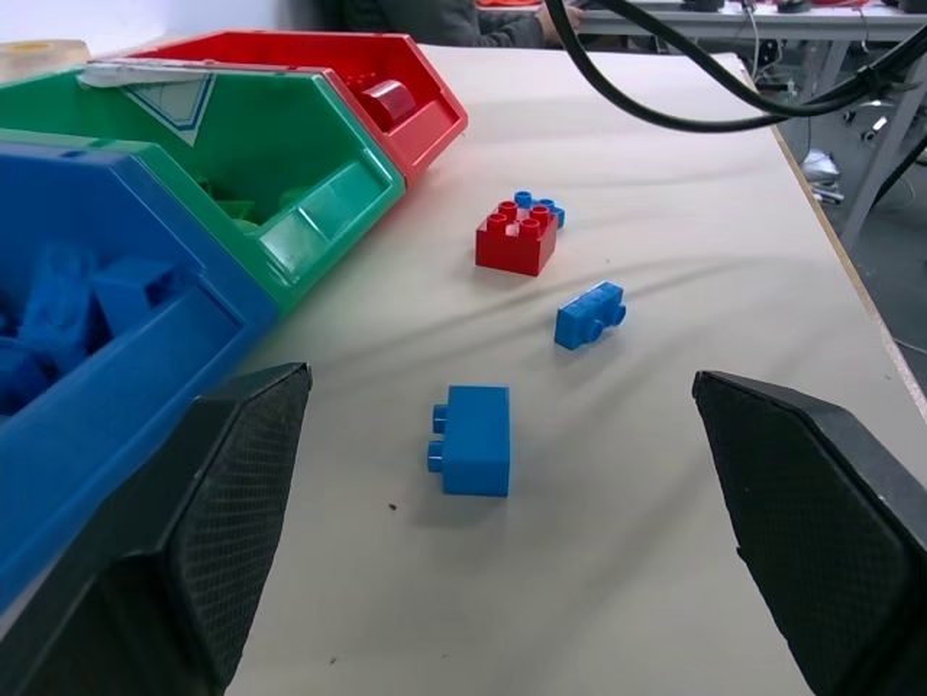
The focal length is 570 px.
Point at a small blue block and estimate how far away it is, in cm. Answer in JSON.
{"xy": [597, 311], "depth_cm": 21.8}
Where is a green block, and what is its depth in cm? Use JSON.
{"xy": [297, 180], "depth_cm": 28.4}
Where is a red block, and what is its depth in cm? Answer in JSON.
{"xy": [516, 239], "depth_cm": 26.1}
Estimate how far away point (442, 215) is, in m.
0.318
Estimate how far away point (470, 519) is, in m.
0.157
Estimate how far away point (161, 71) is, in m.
0.273
